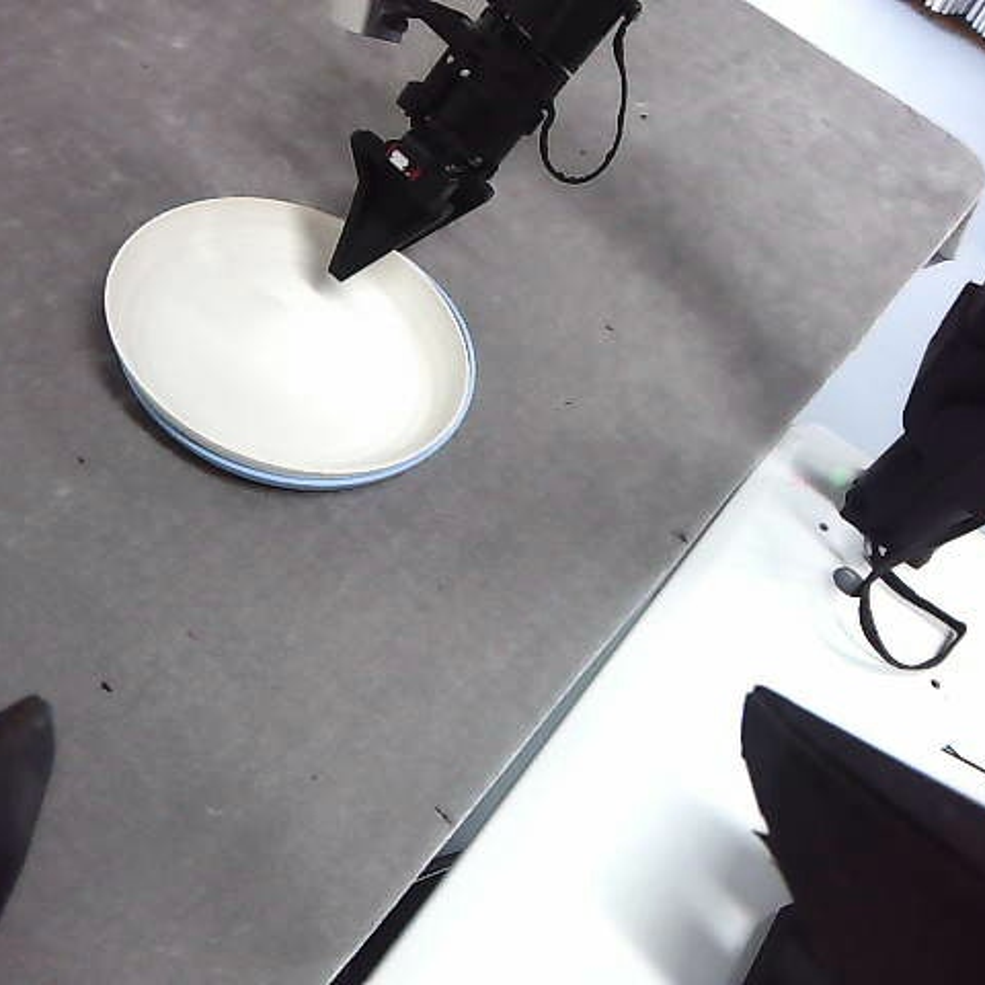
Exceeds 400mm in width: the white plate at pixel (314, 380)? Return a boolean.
False
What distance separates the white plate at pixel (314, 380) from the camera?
528mm
